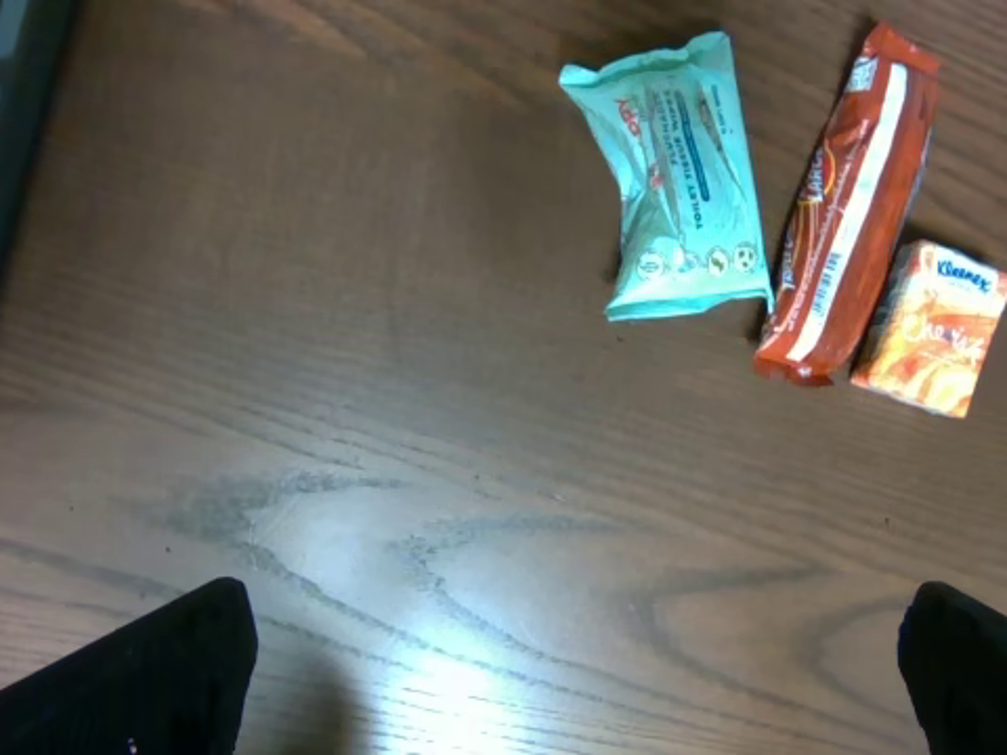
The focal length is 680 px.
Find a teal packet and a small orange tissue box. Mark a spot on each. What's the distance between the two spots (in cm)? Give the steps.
Teal packet: pixel (672, 179), depth ~ 28.6 cm
Small orange tissue box: pixel (938, 326), depth ~ 32.0 cm
Difference in the image plane ~ 14.4 cm
Depth difference = 32.0 - 28.6 = 3.4 cm
Total distance = sqrt(difference in the image plane**2 + depth difference**2) = sqrt(14.4**2 + 3.4**2) = 14.8 cm
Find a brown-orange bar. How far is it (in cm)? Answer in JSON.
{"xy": [846, 210], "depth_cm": 31.1}
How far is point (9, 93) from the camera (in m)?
0.248
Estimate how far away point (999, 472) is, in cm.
37.0
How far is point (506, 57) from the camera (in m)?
0.310
